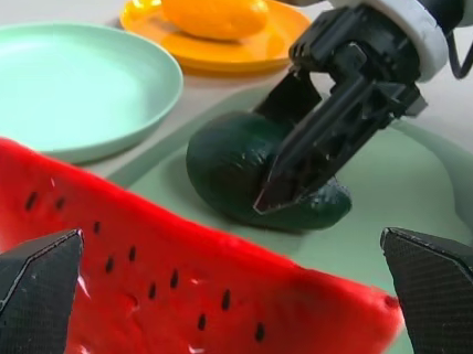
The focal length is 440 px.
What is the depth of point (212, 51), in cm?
40.9
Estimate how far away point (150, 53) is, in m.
0.365
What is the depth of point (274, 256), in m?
0.132
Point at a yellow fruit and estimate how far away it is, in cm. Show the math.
Position in the image: (202, 4)
Endpoints: (161, 6), (266, 6)
Span in pixels = 266 - 161 = 105 px
Real span ~ 9.9 cm
Distance from the camera = focal length * real span / span in pixels = 440 * 9.9 / 105 = 41.5 cm
